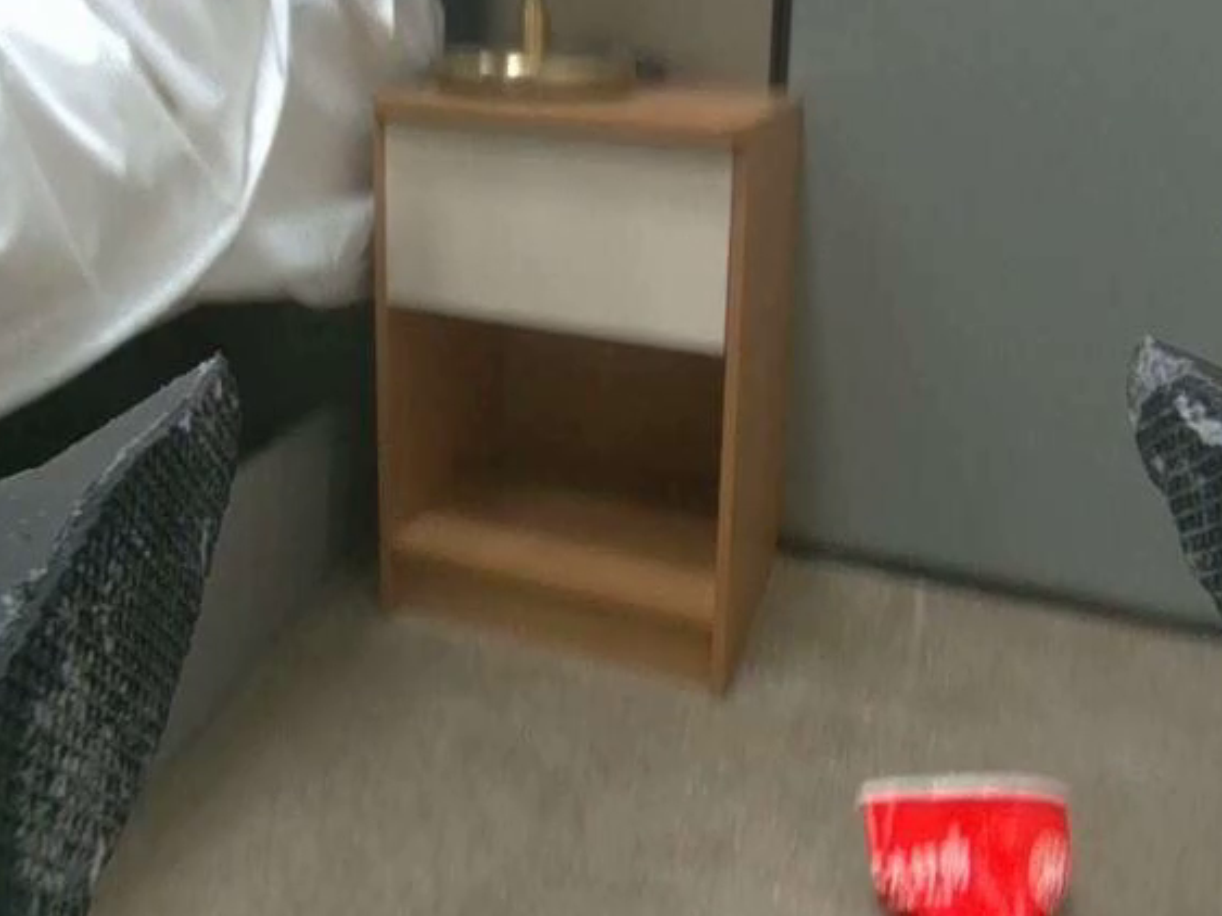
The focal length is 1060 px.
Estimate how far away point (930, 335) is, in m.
1.178
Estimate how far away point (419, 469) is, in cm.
115.4
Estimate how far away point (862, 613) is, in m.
1.205
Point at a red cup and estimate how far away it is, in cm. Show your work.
Location: (969, 871)
Edges: (874, 884), (1071, 871)
Size in pixels = sqrt((1071 - 874)^2 + (884 - 871)^2) = 197 px
True size: about 15.4 cm
Distance = focal length * true size / size in pixels = 1060 * 15.4 / 197 = 82.9 cm
